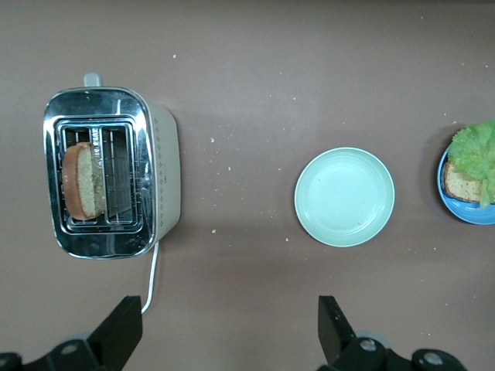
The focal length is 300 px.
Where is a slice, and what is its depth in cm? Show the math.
Position in the image: (81, 171)
Edges: (79, 143), (86, 219)
Apparent span = √((86 - 79)² + (219 - 143)²) = 76 px
Physical span ≈ 10.2 cm
Distance = focal length × physical span / apparent span = 300 × 10.2 / 76 = 40.3 cm
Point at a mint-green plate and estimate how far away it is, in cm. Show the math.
Position in the image: (344, 197)
Edges: (295, 197), (394, 197)
Apparent span = 394 - 295 = 99 px
Physical span ≈ 19.6 cm
Distance = focal length × physical span / apparent span = 300 × 19.6 / 99 = 59.4 cm
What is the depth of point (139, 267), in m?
0.624
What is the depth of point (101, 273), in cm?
62.6
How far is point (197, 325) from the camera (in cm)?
63.9
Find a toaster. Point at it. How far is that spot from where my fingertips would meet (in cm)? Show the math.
Where the fingertips would meet: pixel (231, 301), depth ≈ 16.4 cm
Toaster: pixel (131, 131), depth ≈ 41.6 cm
Forward = object depth - fingertip depth = 41.6 - 16.4 = 25.2 cm
Right of the fingertips ≈ -15.4 cm
Down from the fingertips ≈ -14.1 cm
Straight-line distance = √(forward² + right² + down²) = √(25.2² + (-15.4)² + (-14.1)²) = 32.7 cm
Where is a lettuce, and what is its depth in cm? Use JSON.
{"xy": [472, 150], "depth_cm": 56.2}
